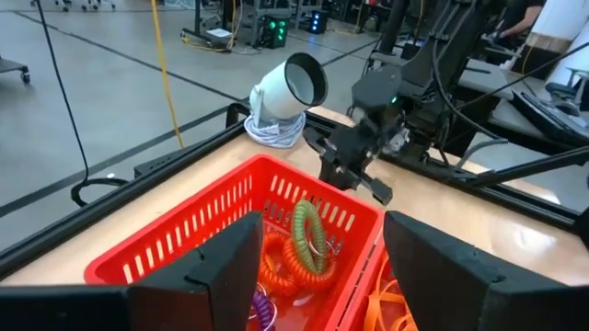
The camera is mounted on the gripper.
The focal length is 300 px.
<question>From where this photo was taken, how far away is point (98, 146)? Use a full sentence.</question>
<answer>Measured from the camera, point (98, 146) is 1.934 metres away.</answer>
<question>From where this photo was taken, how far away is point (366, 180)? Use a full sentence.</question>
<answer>Measured from the camera, point (366, 180) is 0.464 metres away.</answer>
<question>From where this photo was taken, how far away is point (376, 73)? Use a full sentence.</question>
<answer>Measured from the camera, point (376, 73) is 0.432 metres away.</answer>
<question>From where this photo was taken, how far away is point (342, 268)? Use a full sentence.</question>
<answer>Measured from the camera, point (342, 268) is 0.221 metres away.</answer>
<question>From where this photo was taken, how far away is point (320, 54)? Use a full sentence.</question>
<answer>Measured from the camera, point (320, 54) is 4.815 metres away.</answer>
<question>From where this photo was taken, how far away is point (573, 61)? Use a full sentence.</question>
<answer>Measured from the camera, point (573, 61) is 3.973 metres away.</answer>
